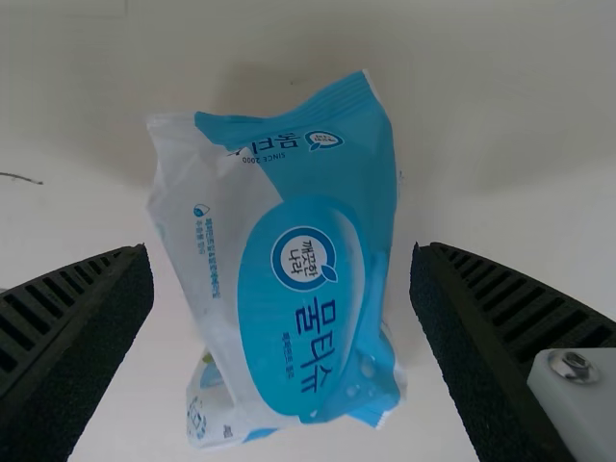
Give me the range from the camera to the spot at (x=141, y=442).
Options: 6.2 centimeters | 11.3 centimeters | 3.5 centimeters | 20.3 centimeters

20.3 centimeters

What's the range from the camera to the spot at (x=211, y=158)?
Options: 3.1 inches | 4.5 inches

4.5 inches

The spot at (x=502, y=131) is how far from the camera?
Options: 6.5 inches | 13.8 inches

6.5 inches

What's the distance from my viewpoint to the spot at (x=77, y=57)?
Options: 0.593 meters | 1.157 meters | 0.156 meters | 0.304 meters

0.156 meters

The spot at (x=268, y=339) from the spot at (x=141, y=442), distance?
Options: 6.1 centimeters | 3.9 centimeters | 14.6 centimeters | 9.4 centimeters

14.6 centimeters

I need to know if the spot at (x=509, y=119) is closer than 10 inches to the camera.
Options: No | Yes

Yes

